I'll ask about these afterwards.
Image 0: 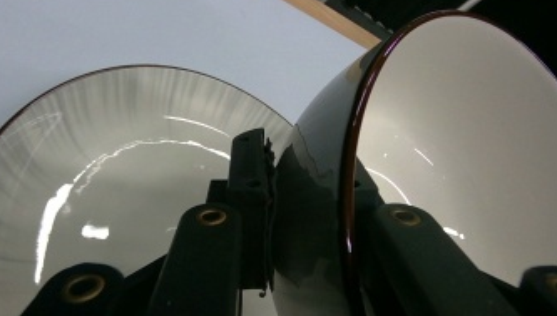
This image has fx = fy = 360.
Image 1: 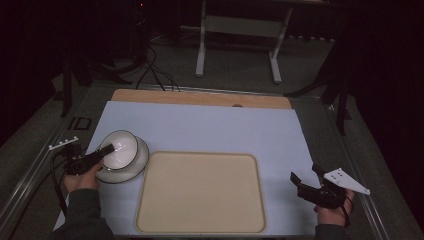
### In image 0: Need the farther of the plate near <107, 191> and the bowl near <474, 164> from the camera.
The more distant is the bowl.

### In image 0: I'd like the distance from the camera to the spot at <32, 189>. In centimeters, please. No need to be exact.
Estimated at 12 cm.

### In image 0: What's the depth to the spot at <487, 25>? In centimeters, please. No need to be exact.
Roughly 13 cm from the viewpoint.

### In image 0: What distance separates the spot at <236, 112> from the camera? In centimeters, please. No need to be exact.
20 cm, roughly.

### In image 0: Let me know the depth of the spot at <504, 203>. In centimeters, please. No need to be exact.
18 cm from the camera.

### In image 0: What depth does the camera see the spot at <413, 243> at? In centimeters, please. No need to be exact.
Roughly 7 cm.

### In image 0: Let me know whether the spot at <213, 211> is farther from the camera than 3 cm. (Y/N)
Y

